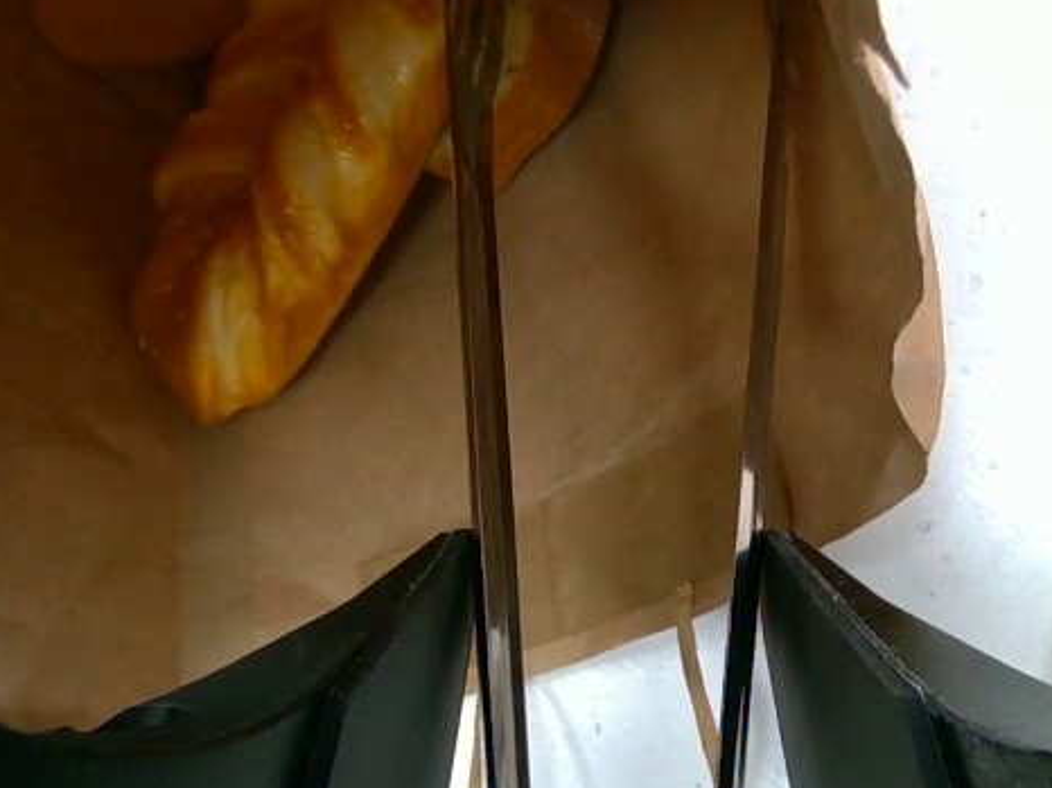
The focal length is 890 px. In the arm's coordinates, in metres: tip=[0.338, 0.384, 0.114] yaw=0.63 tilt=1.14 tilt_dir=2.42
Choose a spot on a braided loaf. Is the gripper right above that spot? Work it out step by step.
Braided loaf: pixel (290, 152)
Where the gripper would land: (779, 547)
Gap right in the image ≈ -0.085 m
Gap up in the image ≈ 0.088 m
Image right, in the arm's axes = (cos(yaw), sin(yaw)) = (cos(0.63), sin(0.63)) = (0.808, 0.589)
Image up, in the arm's axes = (-sin(yaw), cos(yaw)) = (-0.589, 0.808)
Move = gap right * image right + gap up * image up = -0.085 * (0.808, 0.589) + 0.088 * (-0.589, 0.808) = (-0.121, 0.021) m
Goal = tip + move = (0.338, 0.384) + (-0.121, 0.021) = (0.217, 0.405) m
Length of the move = sqrt((-0.121)^2 + 0.021^2) = 0.123 m
Lined up (within 0.02 m)? 0.123 >= 0.02, so no
